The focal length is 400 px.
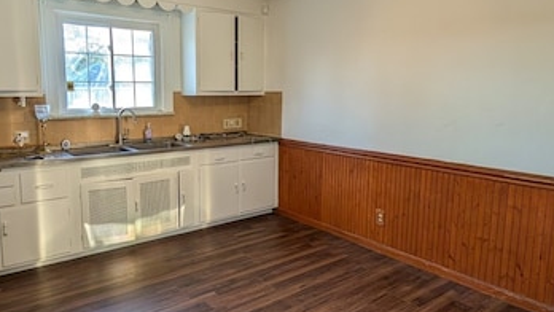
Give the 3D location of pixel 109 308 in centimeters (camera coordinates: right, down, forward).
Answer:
(-108, 97, 245)

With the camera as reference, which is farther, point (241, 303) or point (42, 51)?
point (42, 51)

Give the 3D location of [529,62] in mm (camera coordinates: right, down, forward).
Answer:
(1542, -588, 2663)

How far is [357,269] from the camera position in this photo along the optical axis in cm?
322

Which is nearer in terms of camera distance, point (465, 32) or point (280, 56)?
point (465, 32)

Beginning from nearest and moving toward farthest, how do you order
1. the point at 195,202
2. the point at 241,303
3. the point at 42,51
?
the point at 241,303 < the point at 42,51 < the point at 195,202

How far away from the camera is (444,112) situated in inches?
121

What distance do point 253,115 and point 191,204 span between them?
1463mm

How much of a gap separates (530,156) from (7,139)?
3.82 metres

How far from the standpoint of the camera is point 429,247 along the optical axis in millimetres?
3264

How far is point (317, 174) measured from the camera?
13.3ft

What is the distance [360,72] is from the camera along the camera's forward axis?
11.7ft

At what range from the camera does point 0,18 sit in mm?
2672

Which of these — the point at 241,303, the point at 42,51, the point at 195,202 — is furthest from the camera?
the point at 195,202

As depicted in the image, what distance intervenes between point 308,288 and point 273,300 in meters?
0.30

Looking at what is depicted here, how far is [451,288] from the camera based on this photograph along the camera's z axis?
3014mm

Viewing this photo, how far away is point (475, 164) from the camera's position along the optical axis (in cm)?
298

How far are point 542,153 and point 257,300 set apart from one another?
201 cm

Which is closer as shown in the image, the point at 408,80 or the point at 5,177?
the point at 5,177

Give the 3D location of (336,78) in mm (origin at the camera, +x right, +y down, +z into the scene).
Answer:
(527, -726, 3755)

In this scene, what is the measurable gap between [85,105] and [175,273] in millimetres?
1765

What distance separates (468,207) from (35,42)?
3.48 m

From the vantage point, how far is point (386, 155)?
11.3 feet
